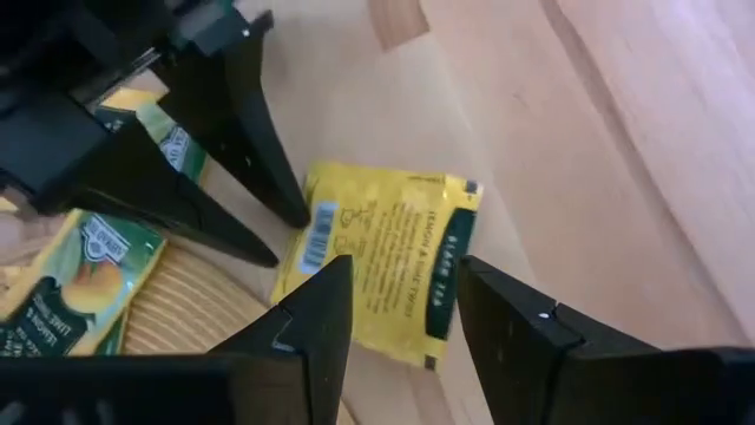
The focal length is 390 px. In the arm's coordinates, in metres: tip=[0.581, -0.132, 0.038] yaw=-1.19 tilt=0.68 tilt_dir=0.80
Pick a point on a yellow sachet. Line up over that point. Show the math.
Yellow sachet: pixel (392, 216)
Going straight down, the gripper lands at: (427, 282)
Offset right in the image ≈ -0.012 m
Offset up in the image ≈ 0.025 m
Image right, in the arm's axes = (cos(yaw), sin(yaw)) = (cos(-1.19), sin(-1.19)) = (0.372, -0.928)
Image up, in the arm's axes = (-sin(yaw), cos(yaw)) = (0.928, 0.372)
Move = offset right * image right + offset up * image up = -0.012 * (0.372, -0.928) + 0.025 * (0.928, 0.372) = (0.019, 0.020) m
Goal = tip + move = (0.581, -0.132) + (0.019, 0.020) = (0.600, -0.112) m
Length of the move = sqrt(0.019^2 + 0.020^2) = 0.028 m
Lined up to begin with (within 0.02 m)? 0.028 >= 0.02, so no
